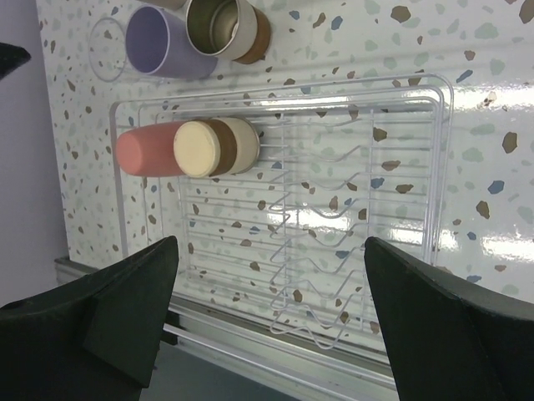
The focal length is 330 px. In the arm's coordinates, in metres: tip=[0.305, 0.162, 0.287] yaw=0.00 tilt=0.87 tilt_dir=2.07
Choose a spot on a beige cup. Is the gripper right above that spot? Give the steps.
Beige cup: pixel (239, 27)
Where the gripper would land: (387, 192)
Offset right in the image ~ -0.146 m
Offset up in the image ~ 0.181 m
Image right, in the arm's axes = (cos(yaw), sin(yaw)) = (cos(0.00), sin(0.00)) = (1.000, 0.000)
Image up, in the arm's axes = (-sin(yaw), cos(yaw)) = (0.000, 1.000)
Move = offset right * image right + offset up * image up = -0.146 * (1.000, 0.000) + 0.181 * (0.000, 1.000) = (-0.146, 0.181) m
New position = tip + move = (0.305, 0.162) + (-0.146, 0.181) = (0.159, 0.343) m
Distance to move = sqrt((-0.146)**2 + 0.181**2) = 0.233 m
Lined up (within 0.02 m)? 0.233 >= 0.02, so no
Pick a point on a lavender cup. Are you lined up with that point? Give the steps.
Lavender cup: pixel (148, 58)
Where the gripper would land: (387, 192)
Offset right in the image ~ -0.292 m
Offset up in the image ~ 0.169 m
Image right, in the arm's axes = (cos(yaw), sin(yaw)) = (cos(0.00), sin(0.00)) = (1.000, 0.000)
Image up, in the arm's axes = (-sin(yaw), cos(yaw)) = (0.000, 1.000)
Move = offset right * image right + offset up * image up = -0.292 * (1.000, 0.000) + 0.169 * (0.000, 1.000) = (-0.292, 0.169) m
New position = tip + move = (0.305, 0.162) + (-0.292, 0.169) = (0.013, 0.331) m
Distance to move = sqrt((-0.292)**2 + 0.169**2) = 0.337 m
Lined up (within 0.02 m)? 0.337 >= 0.02, so no
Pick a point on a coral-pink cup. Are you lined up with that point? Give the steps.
Coral-pink cup: pixel (143, 149)
Where the gripper would land: (387, 192)
Offset right in the image ~ -0.256 m
Offset up in the image ~ 0.049 m
Image right, in the arm's axes = (cos(yaw), sin(yaw)) = (cos(0.00), sin(0.00)) = (1.000, 0.000)
Image up, in the arm's axes = (-sin(yaw), cos(yaw)) = (0.000, 1.000)
Move = offset right * image right + offset up * image up = -0.256 * (1.000, 0.000) + 0.049 * (0.000, 1.000) = (-0.256, 0.049) m
New position = tip + move = (0.305, 0.162) + (-0.256, 0.049) = (0.049, 0.211) m
Distance to move = sqrt((-0.256)**2 + 0.049**2) = 0.261 m
Lined up (within 0.02 m)? 0.261 >= 0.02, so no
